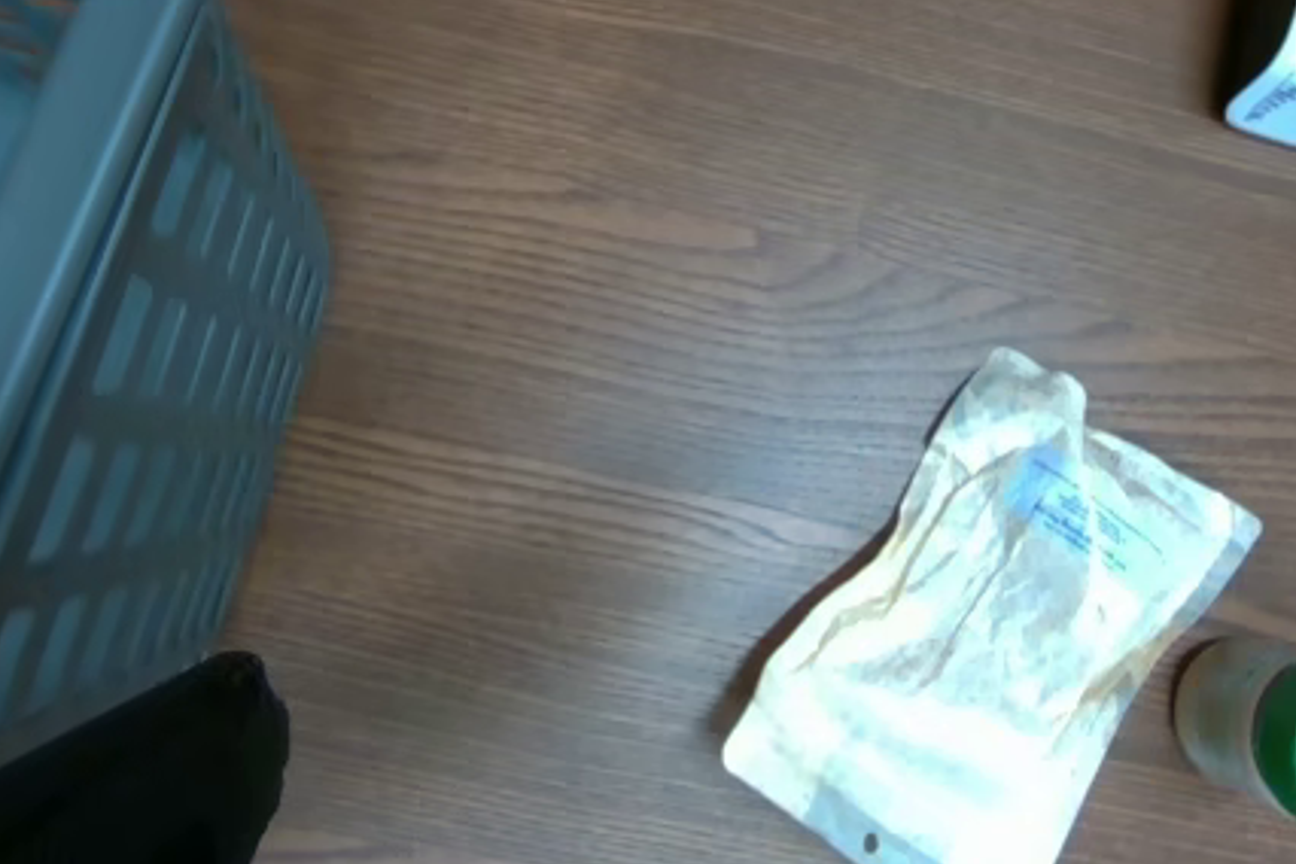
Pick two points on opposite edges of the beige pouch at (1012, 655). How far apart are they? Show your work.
True span ~ 12.3 cm
Endpoints: (875, 558), (1116, 729)
Span in pixels = sqrt((1116 - 875)**2 + (729 - 558)**2) = 296 px
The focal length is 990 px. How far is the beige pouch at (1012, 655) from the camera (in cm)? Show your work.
Depth = focal length * true span / span in pixels = 990 * 12.3 / 296 = 41.1 cm
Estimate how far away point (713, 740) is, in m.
0.422
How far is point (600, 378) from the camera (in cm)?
43.7
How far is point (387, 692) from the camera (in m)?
0.406
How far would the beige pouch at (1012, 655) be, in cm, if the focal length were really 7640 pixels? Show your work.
Depth = focal length * true span / span in pixels = 7640 * 12.3 / 296 = 317.5 cm
